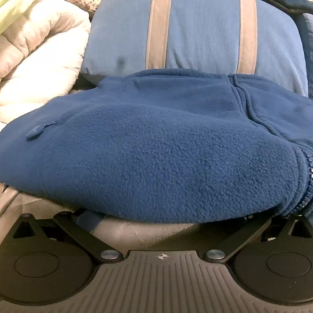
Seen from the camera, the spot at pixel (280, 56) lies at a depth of 12.1 in.
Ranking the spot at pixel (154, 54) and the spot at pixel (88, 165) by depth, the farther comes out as the spot at pixel (154, 54).
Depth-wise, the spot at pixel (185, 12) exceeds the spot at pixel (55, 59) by 2.4 in.
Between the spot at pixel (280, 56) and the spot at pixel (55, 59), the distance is 19.4 in.
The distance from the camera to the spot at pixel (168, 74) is 11.7 in.
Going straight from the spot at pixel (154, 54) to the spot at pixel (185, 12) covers 5.3 in.
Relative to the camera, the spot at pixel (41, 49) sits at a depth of 9.1 in.
